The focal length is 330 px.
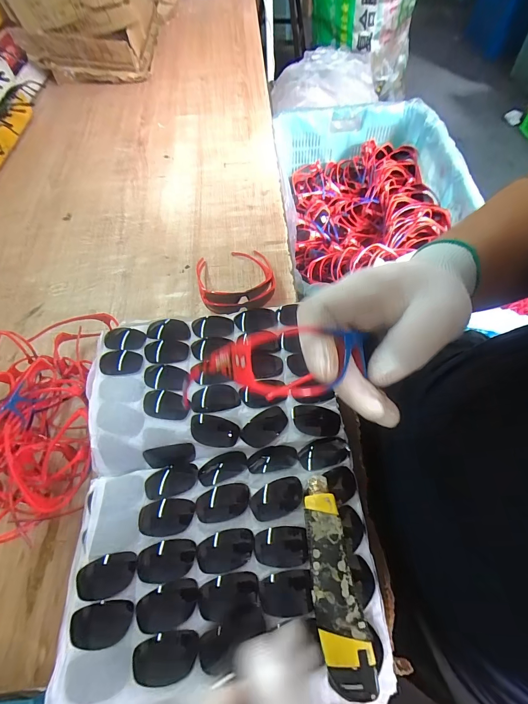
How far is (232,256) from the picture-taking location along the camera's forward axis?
642mm

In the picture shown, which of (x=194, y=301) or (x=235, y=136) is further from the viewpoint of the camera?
(x=235, y=136)

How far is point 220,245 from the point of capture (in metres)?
0.664

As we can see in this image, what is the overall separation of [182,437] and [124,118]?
3.094 ft

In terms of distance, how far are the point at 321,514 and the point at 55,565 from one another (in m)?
0.360

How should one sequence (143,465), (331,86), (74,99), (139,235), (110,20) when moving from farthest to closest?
(331,86)
(74,99)
(110,20)
(139,235)
(143,465)

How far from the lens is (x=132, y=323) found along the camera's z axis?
439 mm

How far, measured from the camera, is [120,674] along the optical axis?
0.274 meters

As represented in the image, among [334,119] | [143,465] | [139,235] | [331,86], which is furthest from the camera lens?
[331,86]

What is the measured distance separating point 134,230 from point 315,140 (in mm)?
740

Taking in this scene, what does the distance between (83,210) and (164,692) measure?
2.651 ft

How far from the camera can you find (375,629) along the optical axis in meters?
0.276

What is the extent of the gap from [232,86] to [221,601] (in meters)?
1.185

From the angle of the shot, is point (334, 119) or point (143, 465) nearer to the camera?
point (143, 465)

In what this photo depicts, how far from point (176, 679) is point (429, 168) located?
115.2cm

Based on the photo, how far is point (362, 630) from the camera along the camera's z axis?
0.851ft

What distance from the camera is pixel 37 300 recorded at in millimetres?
619

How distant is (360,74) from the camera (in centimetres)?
190.1

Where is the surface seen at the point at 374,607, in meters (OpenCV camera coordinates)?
(0.096, 0.221, 0.283)

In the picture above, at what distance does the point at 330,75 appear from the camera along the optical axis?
1.780m

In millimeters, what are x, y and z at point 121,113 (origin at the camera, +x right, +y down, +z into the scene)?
(-392, -657, 902)

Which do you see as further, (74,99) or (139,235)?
(74,99)

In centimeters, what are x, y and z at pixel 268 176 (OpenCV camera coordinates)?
(1.2, -40.9, 76.0)
